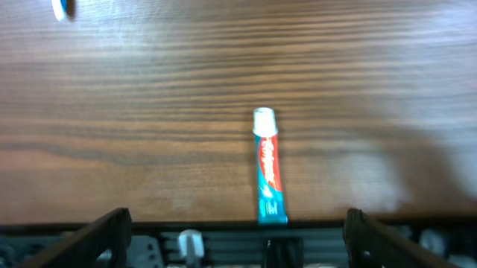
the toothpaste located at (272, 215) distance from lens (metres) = 0.279
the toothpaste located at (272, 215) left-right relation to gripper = right
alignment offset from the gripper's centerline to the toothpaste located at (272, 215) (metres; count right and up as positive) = [0.039, -0.135]
